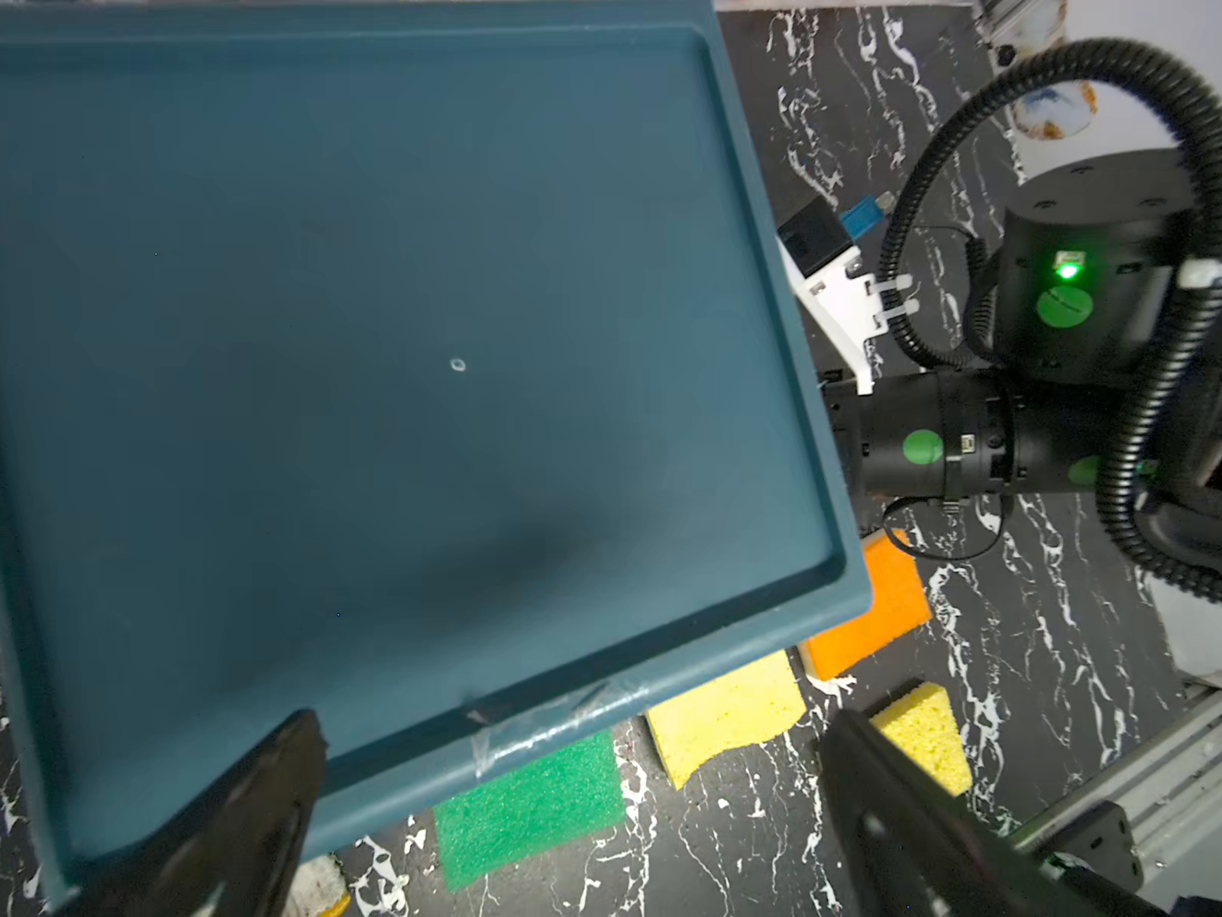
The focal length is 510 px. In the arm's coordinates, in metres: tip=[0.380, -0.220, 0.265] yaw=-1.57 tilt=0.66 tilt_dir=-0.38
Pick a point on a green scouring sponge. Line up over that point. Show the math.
Green scouring sponge: at (560, 797)
Where the gripper would land: (543, 688)
Offset right in the image: about 0.057 m
Offset up in the image: about -0.121 m
Image right, in the arm's axes = (cos(yaw), sin(yaw)) = (cos(-1.57), sin(-1.57)) = (0.001, -1.000)
Image up, in the arm's axes = (-sin(yaw), cos(yaw)) = (1.000, 0.001)
Move = offset right * image right + offset up * image up = 0.057 * (0.001, -1.000) + (-0.121) * (1.000, 0.001) = (-0.121, -0.057) m
New position = tip + move = (0.380, -0.220) + (-0.121, -0.057) = (0.259, -0.277) m
Distance to move = sqrt((-0.121)^2 + (-0.057)^2) = 0.134 m
Lined up before the move (within 0.02 m)? 0.134 >= 0.02, so no
